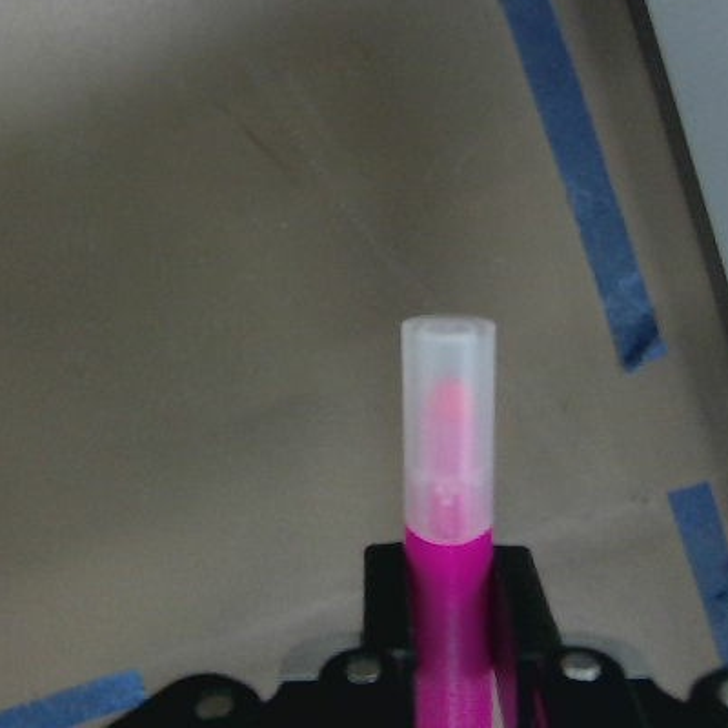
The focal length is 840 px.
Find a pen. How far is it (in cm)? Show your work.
Location: (446, 350)
Endpoints: (406, 522), (490, 522)
Size in pixels = 490 - 406 = 84 px
Real size ≈ 1.4 cm
Distance from the camera = focal length · real size / size in pixels = 840 · 1.4 / 84 = 14.0 cm
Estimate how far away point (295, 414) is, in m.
0.192
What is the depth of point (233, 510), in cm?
19.6
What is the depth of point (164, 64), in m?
0.177
